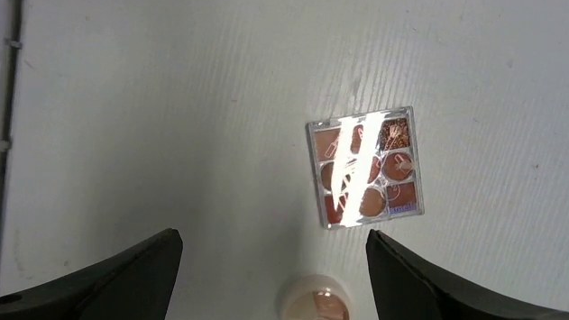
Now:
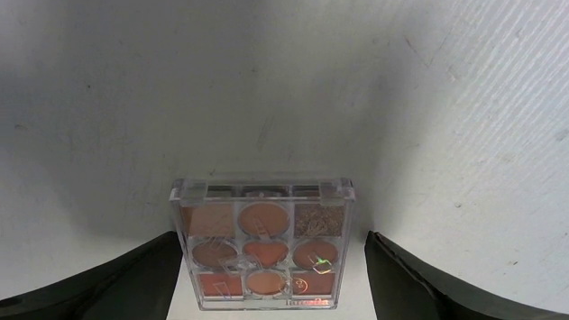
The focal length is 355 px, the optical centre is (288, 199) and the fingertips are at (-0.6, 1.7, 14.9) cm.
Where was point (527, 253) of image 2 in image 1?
[542, 155]
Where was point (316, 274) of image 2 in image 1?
[402, 183]
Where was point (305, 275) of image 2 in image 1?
[395, 185]
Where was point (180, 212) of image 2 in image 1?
[313, 138]
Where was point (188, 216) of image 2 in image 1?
[317, 140]
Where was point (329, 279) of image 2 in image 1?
[412, 188]
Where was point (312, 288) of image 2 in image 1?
[402, 197]
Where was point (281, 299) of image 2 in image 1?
[383, 216]
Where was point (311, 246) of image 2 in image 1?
[394, 158]
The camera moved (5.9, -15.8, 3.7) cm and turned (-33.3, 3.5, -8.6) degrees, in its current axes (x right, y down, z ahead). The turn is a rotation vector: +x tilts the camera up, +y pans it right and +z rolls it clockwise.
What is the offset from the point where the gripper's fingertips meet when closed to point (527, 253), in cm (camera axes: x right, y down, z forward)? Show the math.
Same point in image 1: (542, 155)
Lens distortion: small
Corrected for the turn = (542, 155) rotated by (33.3, -3.5, 8.6) degrees = (589, -40)
Parallax in y = -40 - 253 = -293 px
Pixels from centre = -40 - 199 = -239 px
Depth = (focal length * move down - pixels from centre * move ahead) / parallax = (355 * (-15.8) - (-239) * 3.7) / (-293) = (-5609 - (-884.3)) / (-293) = -4724.7 / (-293) = 16.1 cm
Right of the camera ≈ 11.1 cm
Down from the camera ≈ 2.5 cm
From the fingertips = (right, down, depth) - fingertips = (11.1, 2.5, 16.1) - (-0.6, 1.7, 14.9) = (11.7, 0.8, 1.2) cm
Between the fingers? no
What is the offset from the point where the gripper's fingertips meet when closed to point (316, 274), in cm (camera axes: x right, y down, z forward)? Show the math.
Same point in image 1: (402, 183)
Lens distortion: small
Corrected for the turn = (402, 183) rotated by (33.3, -3.5, 8.6) degrees = (418, -32)
Parallax in y = -32 - 274 = -306 px
Pixels from centre = -32 - 199 = -231 px
Depth = (focal length * move down - pixels from centre * move ahead) / parallax = (355 * (-15.8) - (-231) * 3.7) / (-306) = (-5609 - (-854.7)) / (-306) = -4754.3 / (-306) = 15.5 cm
Right of the camera = (x - centre x) * depth / focal length = (316 - 288) * 15.5 / 355 = 1.2 cm
Down from the camera = (y - centre y) * depth / focal length = (274 - 199) * 15.5 / 355 = 3.3 cm
From the fingertips = (right, down, depth) - fingertips = (1.2, 3.3, 15.5) - (-0.6, 1.7, 14.9) = (1.8, 1.6, 0.6) cm
Between the fingers? maybe
